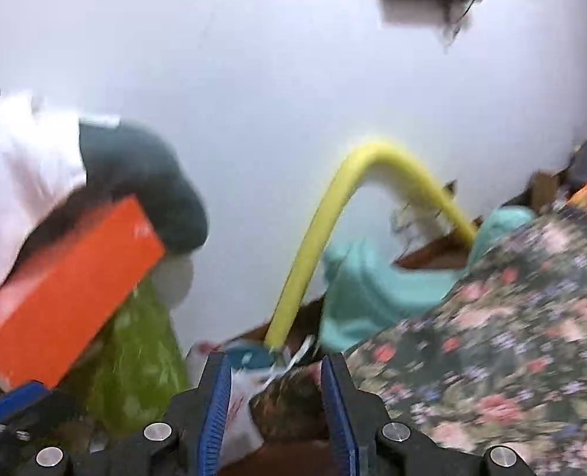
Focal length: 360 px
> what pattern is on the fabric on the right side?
floral, pinkish flowers on dark
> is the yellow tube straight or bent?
bent into an arch
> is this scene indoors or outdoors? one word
Indoors
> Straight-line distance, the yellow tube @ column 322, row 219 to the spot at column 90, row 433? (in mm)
777 mm
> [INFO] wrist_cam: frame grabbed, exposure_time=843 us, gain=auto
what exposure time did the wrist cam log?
The wrist cam logged an exposure time of 843 us.
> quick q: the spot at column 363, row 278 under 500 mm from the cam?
No
